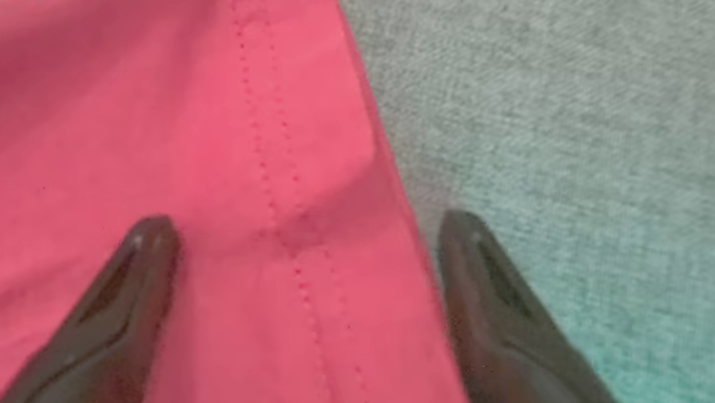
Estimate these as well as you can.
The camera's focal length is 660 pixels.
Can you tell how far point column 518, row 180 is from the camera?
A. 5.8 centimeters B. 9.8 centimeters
B. 9.8 centimeters

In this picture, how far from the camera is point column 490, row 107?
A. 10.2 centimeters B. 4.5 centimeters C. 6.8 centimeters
A. 10.2 centimeters

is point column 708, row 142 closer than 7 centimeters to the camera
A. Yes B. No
B. No

